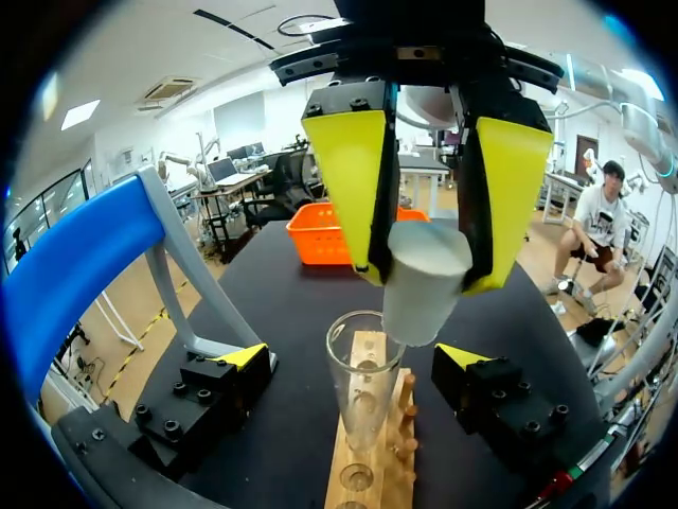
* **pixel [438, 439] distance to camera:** 0.171 m
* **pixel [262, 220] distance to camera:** 1.637 m
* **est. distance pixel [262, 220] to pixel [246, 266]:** 1.290 m
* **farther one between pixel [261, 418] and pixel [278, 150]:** pixel [278, 150]
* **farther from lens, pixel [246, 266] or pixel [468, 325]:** pixel [246, 266]
